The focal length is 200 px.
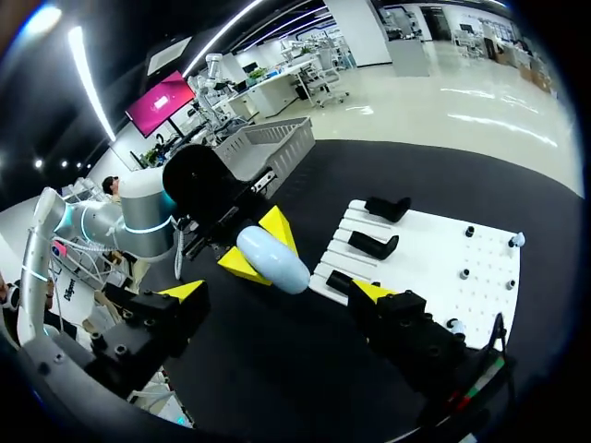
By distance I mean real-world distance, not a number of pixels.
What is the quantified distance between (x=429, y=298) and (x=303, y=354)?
16.6cm

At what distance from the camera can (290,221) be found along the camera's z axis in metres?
0.356

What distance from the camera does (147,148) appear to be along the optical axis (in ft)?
12.497

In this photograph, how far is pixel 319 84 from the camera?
2405 millimetres

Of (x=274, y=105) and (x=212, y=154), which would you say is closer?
(x=212, y=154)

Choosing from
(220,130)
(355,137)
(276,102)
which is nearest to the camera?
(355,137)

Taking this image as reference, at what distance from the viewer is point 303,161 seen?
0.467 m

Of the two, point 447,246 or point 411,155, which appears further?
point 411,155

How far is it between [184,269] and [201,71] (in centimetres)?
600.5

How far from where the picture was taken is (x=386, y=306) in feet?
0.216

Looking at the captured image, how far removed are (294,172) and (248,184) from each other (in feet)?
0.868

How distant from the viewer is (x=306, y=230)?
325 millimetres

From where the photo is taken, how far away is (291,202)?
1.272ft

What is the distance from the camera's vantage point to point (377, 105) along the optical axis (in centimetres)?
199.8

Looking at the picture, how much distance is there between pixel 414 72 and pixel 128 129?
631.8 cm

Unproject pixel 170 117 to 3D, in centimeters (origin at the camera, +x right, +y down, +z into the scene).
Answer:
(-100.0, -86.0, 133.7)

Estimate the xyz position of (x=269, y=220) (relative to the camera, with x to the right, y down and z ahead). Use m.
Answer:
(-0.012, 0.003, 0.153)

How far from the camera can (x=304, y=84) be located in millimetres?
2769

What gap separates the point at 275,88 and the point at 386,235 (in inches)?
149.62

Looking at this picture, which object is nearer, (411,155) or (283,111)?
(411,155)

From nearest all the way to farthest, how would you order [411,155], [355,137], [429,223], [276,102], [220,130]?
1. [429,223]
2. [411,155]
3. [355,137]
4. [220,130]
5. [276,102]

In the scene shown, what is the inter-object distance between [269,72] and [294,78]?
555 millimetres

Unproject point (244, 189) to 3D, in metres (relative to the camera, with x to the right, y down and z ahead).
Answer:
(-0.043, -0.028, 0.202)
